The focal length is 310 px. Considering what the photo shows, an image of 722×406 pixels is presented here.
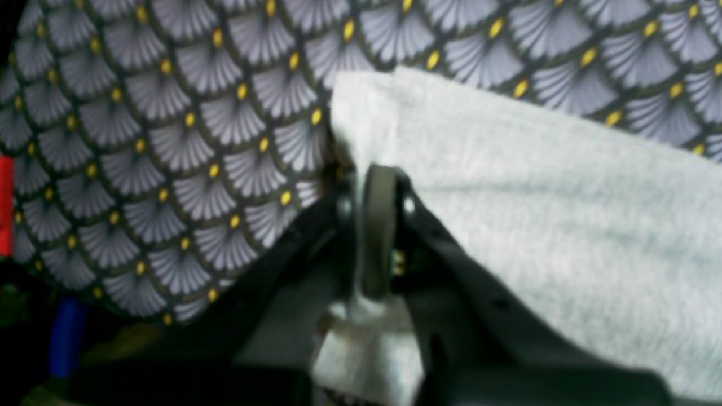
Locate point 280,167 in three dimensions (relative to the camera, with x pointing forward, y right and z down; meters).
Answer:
(0.144, -0.041, -0.018)

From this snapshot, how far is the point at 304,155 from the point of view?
142mm

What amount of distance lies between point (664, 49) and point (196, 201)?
215mm

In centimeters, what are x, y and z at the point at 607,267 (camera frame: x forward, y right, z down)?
(13.0, 10.3, 2.6)

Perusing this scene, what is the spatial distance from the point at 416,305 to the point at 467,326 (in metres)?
0.029

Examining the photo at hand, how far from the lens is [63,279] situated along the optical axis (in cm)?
16.0

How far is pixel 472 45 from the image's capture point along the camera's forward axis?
0.427ft

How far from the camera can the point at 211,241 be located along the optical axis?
15.1cm

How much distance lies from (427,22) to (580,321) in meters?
0.143

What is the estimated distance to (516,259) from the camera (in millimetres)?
131

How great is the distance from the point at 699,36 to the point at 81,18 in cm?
27.8

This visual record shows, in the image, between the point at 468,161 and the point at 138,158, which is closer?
the point at 468,161

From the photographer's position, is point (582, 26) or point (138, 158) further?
point (138, 158)

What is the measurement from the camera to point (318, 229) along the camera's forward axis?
0.289 ft

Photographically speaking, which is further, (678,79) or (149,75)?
(149,75)

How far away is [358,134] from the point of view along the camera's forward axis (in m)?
0.119

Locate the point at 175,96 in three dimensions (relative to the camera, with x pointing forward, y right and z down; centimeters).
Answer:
(14.6, -9.2, -5.3)

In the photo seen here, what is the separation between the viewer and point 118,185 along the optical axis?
15.3 centimetres

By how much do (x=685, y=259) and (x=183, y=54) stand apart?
23.9 cm

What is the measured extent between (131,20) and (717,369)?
30.3 centimetres

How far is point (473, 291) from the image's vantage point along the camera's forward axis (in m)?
0.066
